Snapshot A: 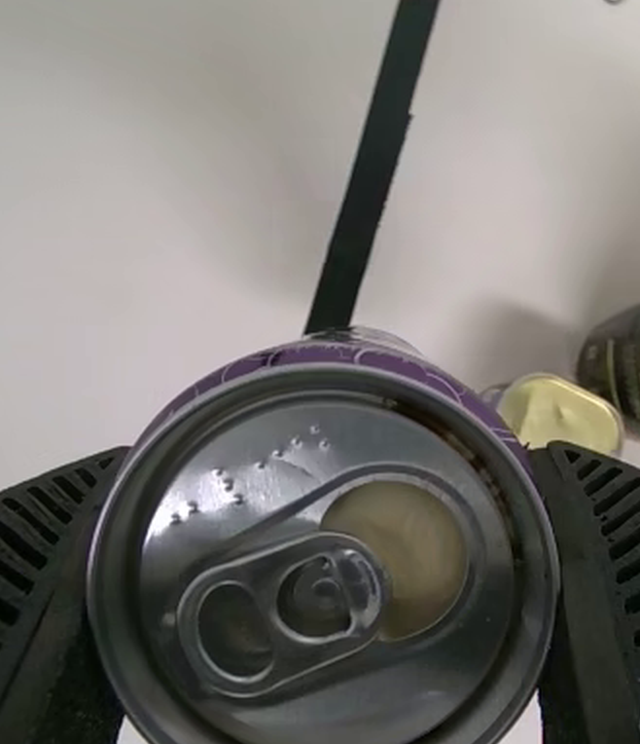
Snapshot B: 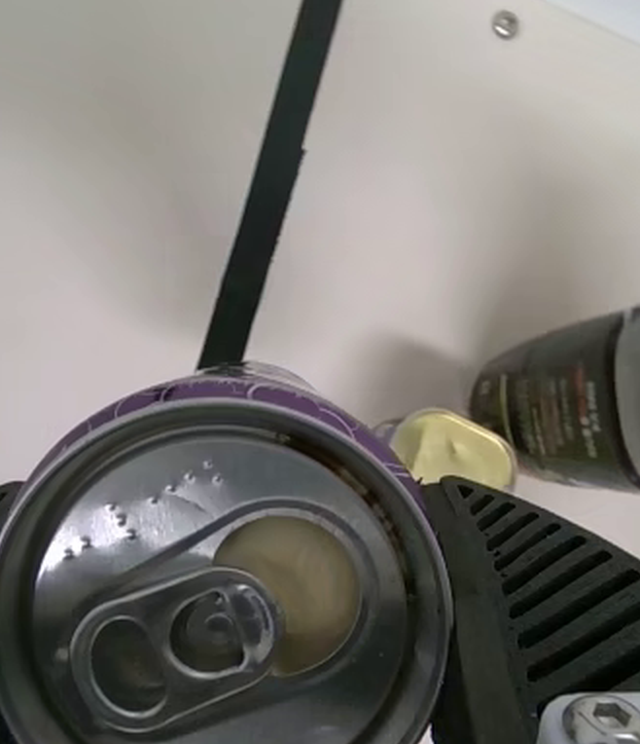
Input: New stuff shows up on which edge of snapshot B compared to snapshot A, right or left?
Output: right
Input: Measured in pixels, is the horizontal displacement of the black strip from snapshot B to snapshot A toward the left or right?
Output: right
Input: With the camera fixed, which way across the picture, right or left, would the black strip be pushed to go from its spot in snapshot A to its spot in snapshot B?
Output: left
